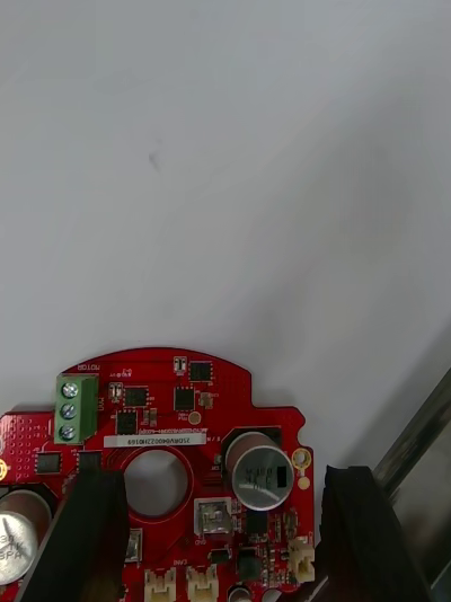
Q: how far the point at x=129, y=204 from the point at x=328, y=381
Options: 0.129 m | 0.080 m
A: 0.080 m
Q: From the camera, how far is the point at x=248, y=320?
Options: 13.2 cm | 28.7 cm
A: 13.2 cm
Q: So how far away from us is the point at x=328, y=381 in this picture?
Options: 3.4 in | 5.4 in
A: 5.4 in
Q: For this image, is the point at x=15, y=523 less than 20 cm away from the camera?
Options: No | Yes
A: Yes
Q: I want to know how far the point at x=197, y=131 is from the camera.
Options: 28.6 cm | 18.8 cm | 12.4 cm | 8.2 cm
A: 12.4 cm
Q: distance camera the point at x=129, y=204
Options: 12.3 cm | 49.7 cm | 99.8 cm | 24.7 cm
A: 12.3 cm
